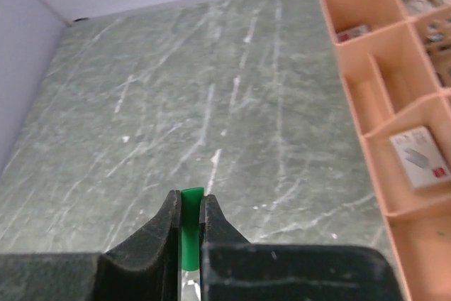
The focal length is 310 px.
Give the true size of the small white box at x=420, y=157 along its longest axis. 53 millimeters
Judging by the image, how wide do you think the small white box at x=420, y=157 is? 32 millimeters
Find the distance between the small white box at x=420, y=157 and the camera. 274 millimeters
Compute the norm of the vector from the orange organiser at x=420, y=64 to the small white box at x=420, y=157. 81 millimeters
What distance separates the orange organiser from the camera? 265 millimeters
